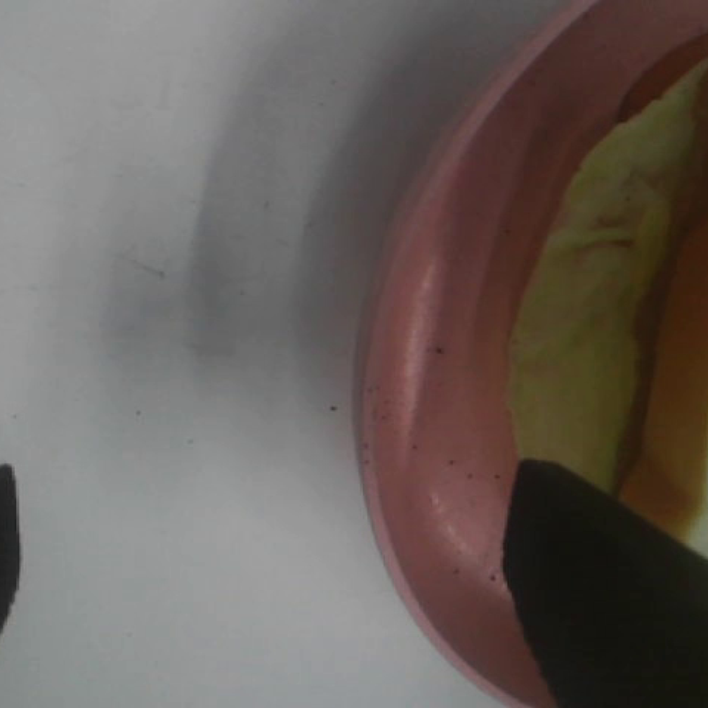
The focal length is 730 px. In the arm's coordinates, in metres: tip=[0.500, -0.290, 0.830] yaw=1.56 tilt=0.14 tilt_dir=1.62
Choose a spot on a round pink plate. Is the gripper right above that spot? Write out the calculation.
Round pink plate: pixel (425, 385)
Where the gripper would land: (219, 345)
Error right in the image ≈ 0.055 m
Error up in the image ≈ -0.011 m
Image right, in the arm's axes = (cos(yaw), sin(yaw)) = (cos(1.56), sin(1.56)) = (0.011, 1.000)
Image up, in the arm's axes = (-sin(yaw), cos(yaw)) = (-1.000, 0.011)
Move = error right · image right + error up · image up = 0.055 · (0.011, 1.000) + (-0.011) · (-1.000, 0.011) = (0.012, 0.055) m
Target = tip + move = (0.500, -0.290) + (0.012, 0.055) = (0.512, -0.235) m
Length of the move = √(0.012² + 0.055²) = 0.056 m
Lined up (within 0.02 m)? 0.056 ≥ 0.02, so no
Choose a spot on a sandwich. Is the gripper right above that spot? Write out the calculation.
Sandwich: pixel (575, 294)
Where the gripper would land: (219, 345)
Error right in the image ≈ 0.081 m
Error up in the image ≈ 0.020 m
Image right, in the arm's axes = (cos(yaw), sin(yaw)) = (cos(1.56), sin(1.56)) = (0.011, 1.000)
Image up, in the arm's axes = (-sin(yaw), cos(yaw)) = (-1.000, 0.011)
Move = error right · image right + error up · image up = 0.081 · (0.011, 1.000) + 0.020 · (-1.000, 0.011) = (-0.019, 0.081) m
Target = tip + move = (0.500, -0.290) + (-0.019, 0.081) = (0.481, -0.209) m
Length of the move = √((-0.019)² + 0.081²) = 0.083 m
Lined up (within 0.02 m)? 0.083 ≥ 0.02, so no
